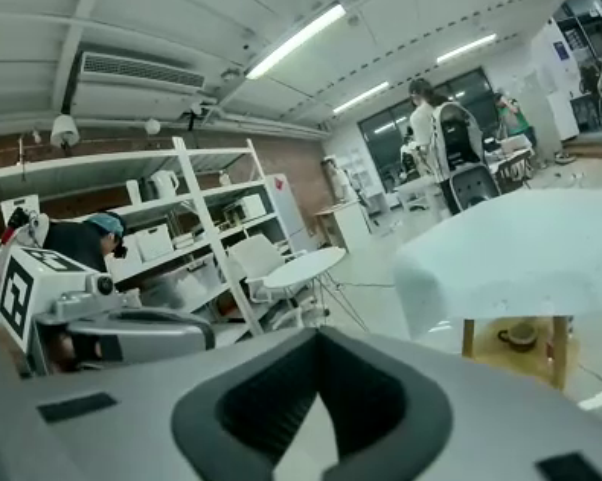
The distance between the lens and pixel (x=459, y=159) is 52 in.
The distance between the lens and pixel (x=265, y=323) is 90 in.
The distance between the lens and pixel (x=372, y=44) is 104 in.
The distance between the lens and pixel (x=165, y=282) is 64 in.
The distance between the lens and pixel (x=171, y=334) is 6 in.
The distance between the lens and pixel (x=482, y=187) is 49 in.
